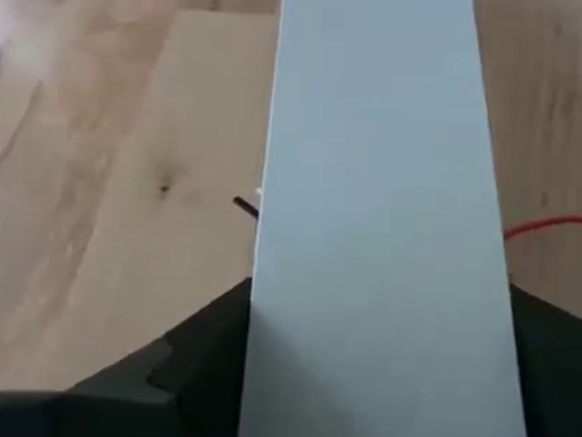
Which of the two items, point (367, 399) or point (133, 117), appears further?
point (133, 117)

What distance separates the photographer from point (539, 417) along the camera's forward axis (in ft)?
0.253

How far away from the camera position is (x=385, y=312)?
0.084m

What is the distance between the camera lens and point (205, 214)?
0.509ft

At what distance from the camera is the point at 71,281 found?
15.0cm

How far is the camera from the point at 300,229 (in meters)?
0.093

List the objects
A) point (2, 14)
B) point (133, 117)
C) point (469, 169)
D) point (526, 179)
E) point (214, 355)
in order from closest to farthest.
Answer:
1. point (214, 355)
2. point (469, 169)
3. point (526, 179)
4. point (133, 117)
5. point (2, 14)

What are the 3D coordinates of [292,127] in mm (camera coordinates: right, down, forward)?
(1, -21, 104)

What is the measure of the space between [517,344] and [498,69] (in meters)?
0.123

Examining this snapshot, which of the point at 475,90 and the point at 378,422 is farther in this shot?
the point at 475,90

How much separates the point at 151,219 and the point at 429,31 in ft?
0.341

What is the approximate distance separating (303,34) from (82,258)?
0.100m

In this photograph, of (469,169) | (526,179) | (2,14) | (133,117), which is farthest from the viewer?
(2,14)

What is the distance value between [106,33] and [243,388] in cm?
17.0

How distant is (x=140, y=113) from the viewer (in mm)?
176

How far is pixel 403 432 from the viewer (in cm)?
7.5

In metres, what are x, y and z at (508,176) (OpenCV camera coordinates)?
(0.074, -0.014, 0.149)

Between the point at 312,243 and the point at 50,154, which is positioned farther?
the point at 50,154

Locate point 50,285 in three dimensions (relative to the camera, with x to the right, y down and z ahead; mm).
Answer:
(-76, 21, 150)

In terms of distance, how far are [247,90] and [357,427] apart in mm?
133

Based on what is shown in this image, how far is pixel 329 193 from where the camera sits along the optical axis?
0.096 m

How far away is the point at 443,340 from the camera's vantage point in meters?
0.081

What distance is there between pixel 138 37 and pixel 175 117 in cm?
4.7
